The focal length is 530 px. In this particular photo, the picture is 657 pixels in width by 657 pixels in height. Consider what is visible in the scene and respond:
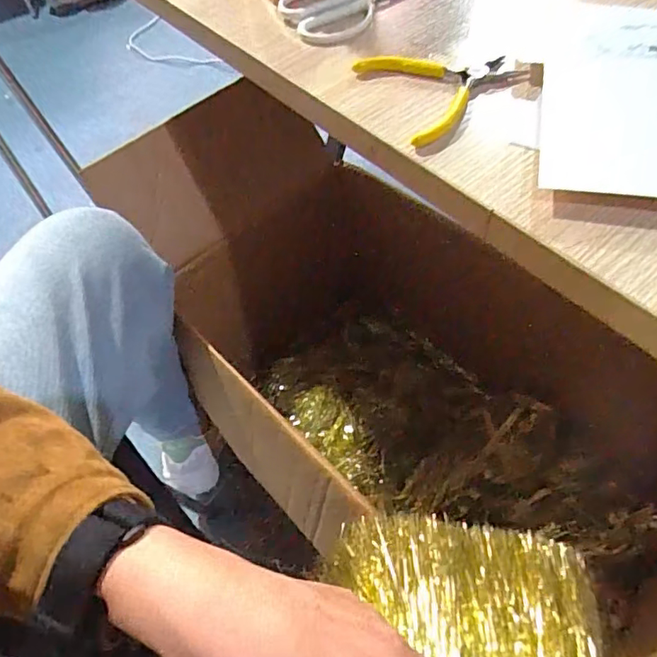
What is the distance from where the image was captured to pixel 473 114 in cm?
35.8

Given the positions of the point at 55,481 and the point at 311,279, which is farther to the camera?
the point at 311,279

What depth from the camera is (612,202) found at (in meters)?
0.297

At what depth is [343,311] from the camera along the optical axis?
93.3cm

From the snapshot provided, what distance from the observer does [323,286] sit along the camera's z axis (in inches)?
36.44

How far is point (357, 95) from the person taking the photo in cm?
37.4

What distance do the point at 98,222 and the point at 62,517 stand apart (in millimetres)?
382

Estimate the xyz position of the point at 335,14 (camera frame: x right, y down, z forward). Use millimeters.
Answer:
(5, -254, 430)

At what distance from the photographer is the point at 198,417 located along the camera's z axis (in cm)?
83.4

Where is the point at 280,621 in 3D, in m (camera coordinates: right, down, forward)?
(-0.021, 0.125, 0.227)

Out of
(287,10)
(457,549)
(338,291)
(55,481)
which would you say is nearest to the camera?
(55,481)

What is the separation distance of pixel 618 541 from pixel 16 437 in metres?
0.654

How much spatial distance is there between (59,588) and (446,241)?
708mm

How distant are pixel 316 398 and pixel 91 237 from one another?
1.283 ft

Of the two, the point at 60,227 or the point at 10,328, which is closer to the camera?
the point at 10,328

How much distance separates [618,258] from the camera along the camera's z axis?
0.914ft

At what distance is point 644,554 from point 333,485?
39.4cm

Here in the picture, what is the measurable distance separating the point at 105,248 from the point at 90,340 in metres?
0.098

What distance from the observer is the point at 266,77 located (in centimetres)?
41.2

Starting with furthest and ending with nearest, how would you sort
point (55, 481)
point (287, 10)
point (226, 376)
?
point (226, 376) > point (287, 10) > point (55, 481)

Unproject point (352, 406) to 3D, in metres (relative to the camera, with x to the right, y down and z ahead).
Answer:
(0.034, 0.113, 0.771)

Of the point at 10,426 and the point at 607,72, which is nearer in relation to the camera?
the point at 10,426

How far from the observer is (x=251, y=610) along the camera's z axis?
0.746ft
